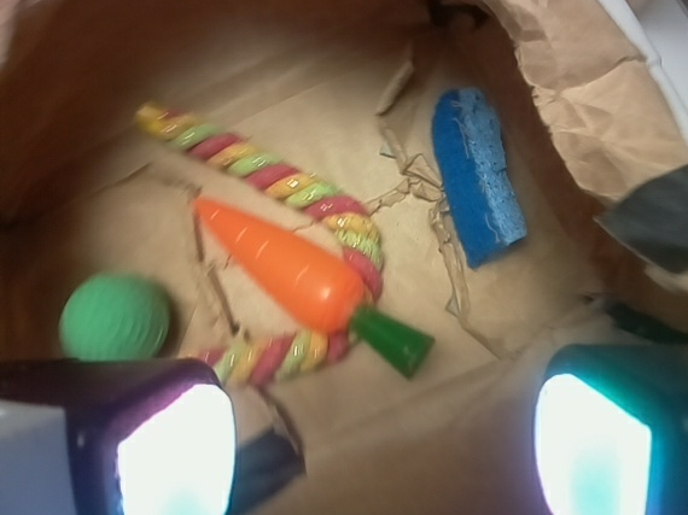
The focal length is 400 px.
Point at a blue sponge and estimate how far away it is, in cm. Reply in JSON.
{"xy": [478, 174], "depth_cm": 16.3}
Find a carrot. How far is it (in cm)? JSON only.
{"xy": [284, 264], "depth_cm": 17.0}
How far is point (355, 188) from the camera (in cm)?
19.6
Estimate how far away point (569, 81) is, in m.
0.094
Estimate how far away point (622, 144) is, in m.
0.089
